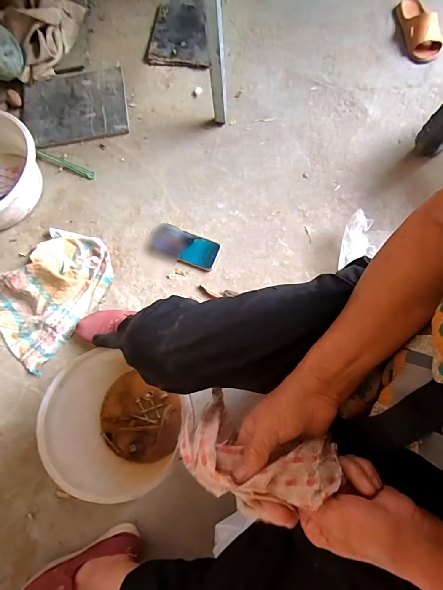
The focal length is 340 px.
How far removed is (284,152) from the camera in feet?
2.99

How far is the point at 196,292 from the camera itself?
0.79m

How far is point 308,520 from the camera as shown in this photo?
283 millimetres

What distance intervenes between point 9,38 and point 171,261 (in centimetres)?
75.3

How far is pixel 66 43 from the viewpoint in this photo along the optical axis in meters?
0.99

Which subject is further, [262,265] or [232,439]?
[262,265]

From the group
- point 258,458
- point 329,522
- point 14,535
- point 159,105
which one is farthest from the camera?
point 159,105

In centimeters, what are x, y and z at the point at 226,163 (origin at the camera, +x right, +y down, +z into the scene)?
(1.3, -35.0, 89.4)

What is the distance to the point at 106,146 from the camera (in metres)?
0.92

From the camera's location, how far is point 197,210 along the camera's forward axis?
2.804 ft

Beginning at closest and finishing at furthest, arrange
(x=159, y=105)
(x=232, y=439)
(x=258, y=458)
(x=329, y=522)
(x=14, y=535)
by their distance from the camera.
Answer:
(x=329, y=522), (x=258, y=458), (x=232, y=439), (x=14, y=535), (x=159, y=105)

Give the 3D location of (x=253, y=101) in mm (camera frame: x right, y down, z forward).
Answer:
(93, -558, 971)

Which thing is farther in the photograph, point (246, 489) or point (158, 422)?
point (158, 422)

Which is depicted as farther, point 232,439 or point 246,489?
point 232,439

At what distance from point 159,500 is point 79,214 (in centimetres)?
69.0

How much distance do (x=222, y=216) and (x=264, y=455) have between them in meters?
0.65

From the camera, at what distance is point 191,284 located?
796 mm

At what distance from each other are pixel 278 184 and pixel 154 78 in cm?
50.6

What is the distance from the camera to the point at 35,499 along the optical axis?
65.4cm

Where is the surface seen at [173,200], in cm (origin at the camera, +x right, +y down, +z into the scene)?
(-12.4, -24.2, 86.8)

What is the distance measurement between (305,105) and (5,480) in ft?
3.80

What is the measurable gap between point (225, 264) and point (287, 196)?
0.24 m

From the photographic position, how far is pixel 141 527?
0.64 meters
